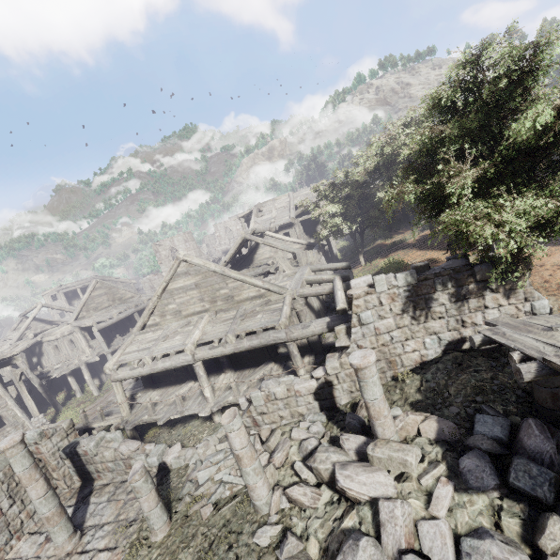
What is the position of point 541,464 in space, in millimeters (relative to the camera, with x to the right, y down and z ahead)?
(4664, 3298, 5236)

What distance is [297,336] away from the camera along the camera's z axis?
37.8ft

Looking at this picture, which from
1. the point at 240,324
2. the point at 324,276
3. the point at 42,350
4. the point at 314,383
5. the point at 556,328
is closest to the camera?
the point at 556,328

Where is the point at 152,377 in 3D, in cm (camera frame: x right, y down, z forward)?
(-681, 522, 1606)

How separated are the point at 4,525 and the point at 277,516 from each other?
9772mm

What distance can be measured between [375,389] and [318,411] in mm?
3867

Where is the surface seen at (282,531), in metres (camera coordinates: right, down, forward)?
(0.05, 5.87, 6.89)

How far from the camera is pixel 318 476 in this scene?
727 centimetres

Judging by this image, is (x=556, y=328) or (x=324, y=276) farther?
(x=324, y=276)

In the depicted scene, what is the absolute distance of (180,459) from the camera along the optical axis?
439 inches

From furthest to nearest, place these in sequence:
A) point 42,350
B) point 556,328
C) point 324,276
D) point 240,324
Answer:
point 42,350 → point 324,276 → point 240,324 → point 556,328

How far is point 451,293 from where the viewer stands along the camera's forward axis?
8.37m

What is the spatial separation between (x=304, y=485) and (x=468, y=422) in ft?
13.5

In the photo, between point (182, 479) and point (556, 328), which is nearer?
point (556, 328)

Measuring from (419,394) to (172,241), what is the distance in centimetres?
4299

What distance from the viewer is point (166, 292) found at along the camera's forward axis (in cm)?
1503

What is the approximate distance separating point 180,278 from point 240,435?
9.21 m

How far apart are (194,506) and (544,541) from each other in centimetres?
834

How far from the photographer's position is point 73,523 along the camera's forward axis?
31.3ft

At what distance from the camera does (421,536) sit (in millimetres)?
5019

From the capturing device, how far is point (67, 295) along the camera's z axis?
4864cm

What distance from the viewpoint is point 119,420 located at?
1388cm

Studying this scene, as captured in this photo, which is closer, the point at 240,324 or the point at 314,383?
the point at 314,383
